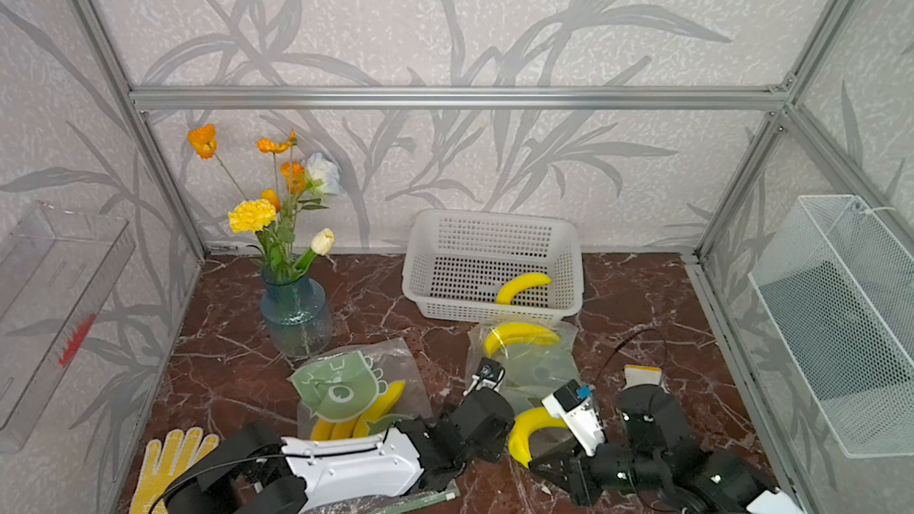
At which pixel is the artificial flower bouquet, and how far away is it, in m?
(282, 261), 0.955 m
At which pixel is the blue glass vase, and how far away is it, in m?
(296, 314), 0.966 m
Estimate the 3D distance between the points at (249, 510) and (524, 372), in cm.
65.1
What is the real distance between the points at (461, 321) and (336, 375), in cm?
28.8
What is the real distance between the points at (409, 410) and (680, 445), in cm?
49.3
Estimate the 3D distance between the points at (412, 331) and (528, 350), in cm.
24.4
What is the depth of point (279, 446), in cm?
49.0
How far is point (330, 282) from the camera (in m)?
1.199
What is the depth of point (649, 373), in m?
1.023
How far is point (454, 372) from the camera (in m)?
1.027
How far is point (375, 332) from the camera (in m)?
1.093
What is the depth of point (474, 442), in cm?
67.5
